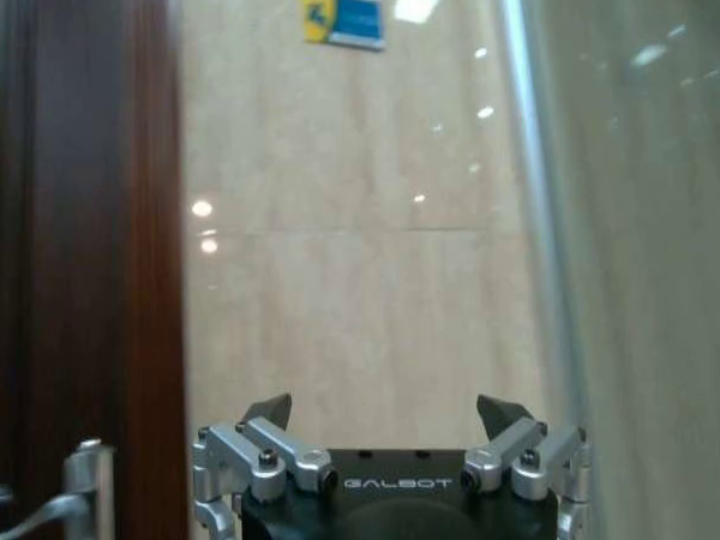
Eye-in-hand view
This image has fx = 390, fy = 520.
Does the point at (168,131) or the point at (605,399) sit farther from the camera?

the point at (605,399)

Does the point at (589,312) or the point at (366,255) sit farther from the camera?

the point at (589,312)

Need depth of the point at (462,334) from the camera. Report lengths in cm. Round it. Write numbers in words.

fifty-two centimetres

